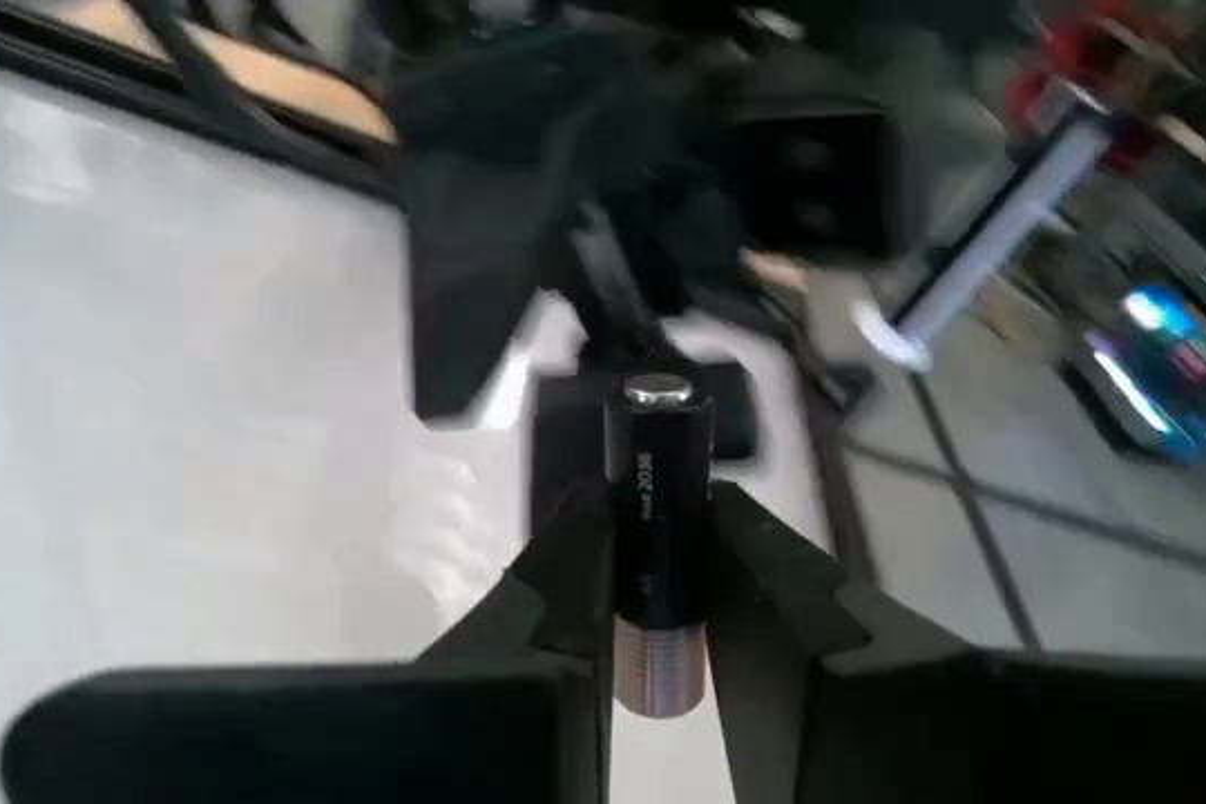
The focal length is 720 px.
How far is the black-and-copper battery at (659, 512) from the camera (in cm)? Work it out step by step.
Real size ≈ 4.6 cm
Edges: (659, 374), (659, 715)
Size in pixels = 715 − 374 = 341 px
Distance = focal length × real size ÷ size in pixels = 720 × 4.6 ÷ 341 = 9.7 cm
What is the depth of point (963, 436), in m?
2.380
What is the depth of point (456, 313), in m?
0.137
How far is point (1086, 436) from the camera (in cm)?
273.0
